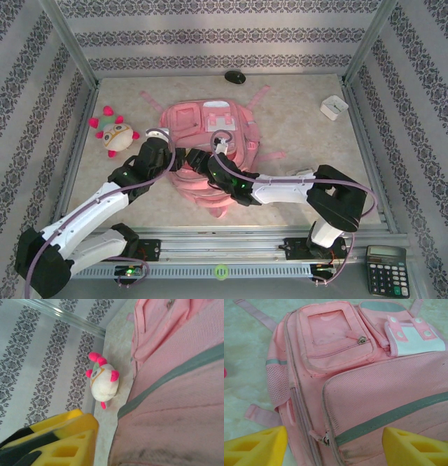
Hey, is the hand aimed at the backpack @ (363, 386) to within about 0.7 inches?
Answer: No
Along the gripper's pointing direction, how far is the fingertip plane from the backpack @ (363, 386)? Tell me briefly.
Answer: Estimated 3.5 inches.
